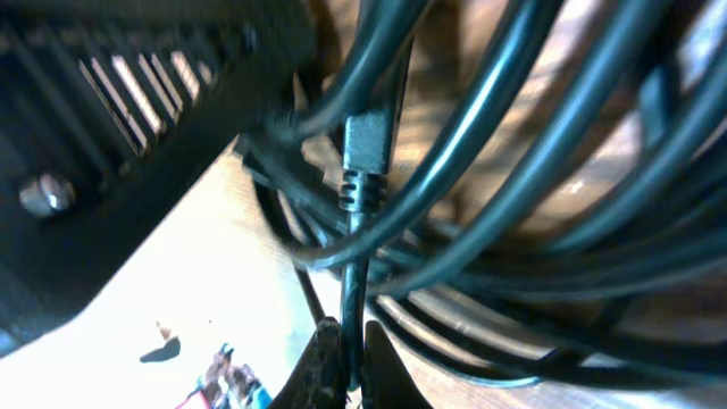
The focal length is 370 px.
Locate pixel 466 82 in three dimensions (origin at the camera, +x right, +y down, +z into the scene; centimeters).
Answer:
(2.0, -2.3, 7.0)

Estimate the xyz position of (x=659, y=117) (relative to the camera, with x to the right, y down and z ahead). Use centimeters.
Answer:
(4.0, -1.1, 4.9)

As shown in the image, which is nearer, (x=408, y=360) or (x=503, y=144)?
(x=503, y=144)

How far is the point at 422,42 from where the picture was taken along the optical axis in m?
0.074

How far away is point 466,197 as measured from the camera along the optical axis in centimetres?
8.2

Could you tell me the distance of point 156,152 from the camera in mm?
68

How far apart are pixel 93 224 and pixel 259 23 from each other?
0.052 metres

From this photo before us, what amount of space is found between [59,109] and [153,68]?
1.7 centimetres

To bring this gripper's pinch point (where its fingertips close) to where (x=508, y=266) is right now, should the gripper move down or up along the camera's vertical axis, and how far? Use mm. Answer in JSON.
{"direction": "up", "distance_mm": 22}

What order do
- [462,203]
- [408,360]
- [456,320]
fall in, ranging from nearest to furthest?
[462,203]
[456,320]
[408,360]

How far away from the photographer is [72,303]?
62mm

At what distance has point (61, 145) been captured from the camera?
0.062 m

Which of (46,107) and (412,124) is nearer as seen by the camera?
(46,107)

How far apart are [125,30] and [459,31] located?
59mm

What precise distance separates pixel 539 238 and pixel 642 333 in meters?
0.023

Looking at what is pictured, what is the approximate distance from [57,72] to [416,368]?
134 mm

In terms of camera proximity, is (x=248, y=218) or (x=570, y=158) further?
(x=248, y=218)

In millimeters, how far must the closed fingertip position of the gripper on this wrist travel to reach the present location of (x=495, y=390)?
44

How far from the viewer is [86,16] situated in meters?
0.061

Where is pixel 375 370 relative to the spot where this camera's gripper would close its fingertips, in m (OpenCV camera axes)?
(0.003, -0.005, -0.029)

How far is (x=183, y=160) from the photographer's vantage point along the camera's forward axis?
0.073 metres

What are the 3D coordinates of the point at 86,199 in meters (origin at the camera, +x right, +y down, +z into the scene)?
(-0.047, -0.001, 0.063)

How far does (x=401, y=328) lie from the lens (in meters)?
0.124

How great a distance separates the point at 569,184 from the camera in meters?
0.062

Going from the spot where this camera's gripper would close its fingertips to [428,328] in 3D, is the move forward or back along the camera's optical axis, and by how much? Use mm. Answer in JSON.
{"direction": "forward", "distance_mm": 19}

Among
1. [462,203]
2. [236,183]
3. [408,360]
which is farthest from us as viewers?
[236,183]

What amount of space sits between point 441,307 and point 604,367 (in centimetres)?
4.3
